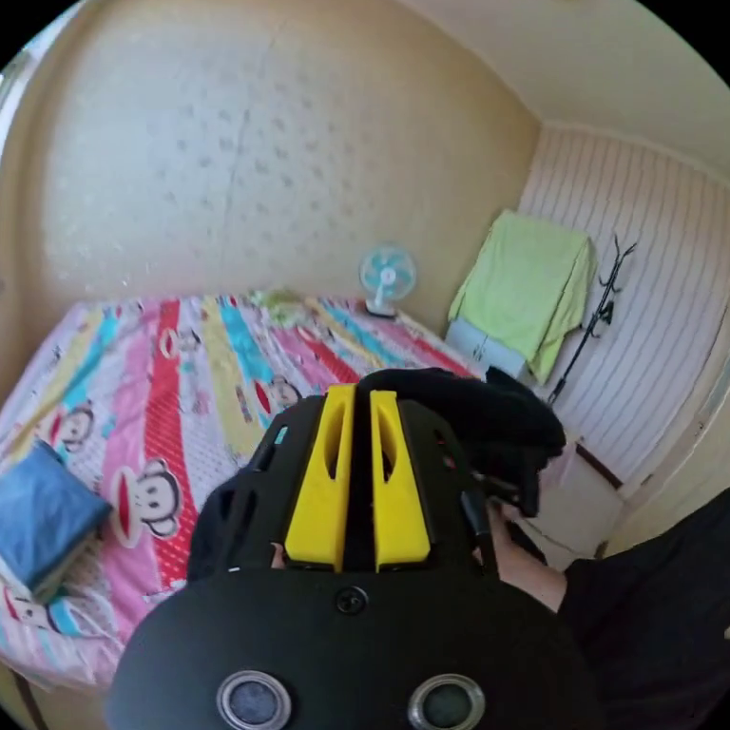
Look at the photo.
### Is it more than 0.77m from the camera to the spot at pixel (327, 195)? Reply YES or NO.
YES

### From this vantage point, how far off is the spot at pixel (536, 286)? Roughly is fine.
about 1.8m

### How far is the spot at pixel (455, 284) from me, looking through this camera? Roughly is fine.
about 2.3m

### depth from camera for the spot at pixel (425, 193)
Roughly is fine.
about 1.8m

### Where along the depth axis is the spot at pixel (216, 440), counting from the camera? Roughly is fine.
about 0.6m

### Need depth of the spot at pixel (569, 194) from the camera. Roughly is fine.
about 1.7m

